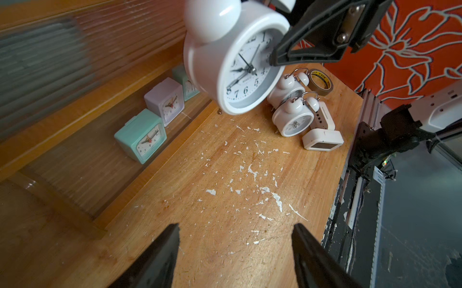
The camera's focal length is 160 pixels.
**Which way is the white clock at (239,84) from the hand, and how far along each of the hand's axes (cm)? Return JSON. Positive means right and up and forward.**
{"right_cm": 1, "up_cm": 6, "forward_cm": 9}

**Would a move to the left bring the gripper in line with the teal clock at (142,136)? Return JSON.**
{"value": true}

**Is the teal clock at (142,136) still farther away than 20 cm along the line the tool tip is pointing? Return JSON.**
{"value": false}

